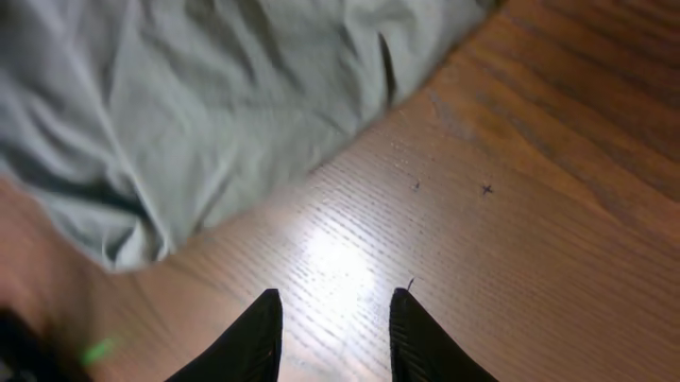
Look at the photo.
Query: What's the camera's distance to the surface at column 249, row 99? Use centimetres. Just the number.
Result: 22.9
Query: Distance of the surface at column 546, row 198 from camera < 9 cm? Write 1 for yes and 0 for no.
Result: 0
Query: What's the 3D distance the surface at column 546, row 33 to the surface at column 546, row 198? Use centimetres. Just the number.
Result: 8.4
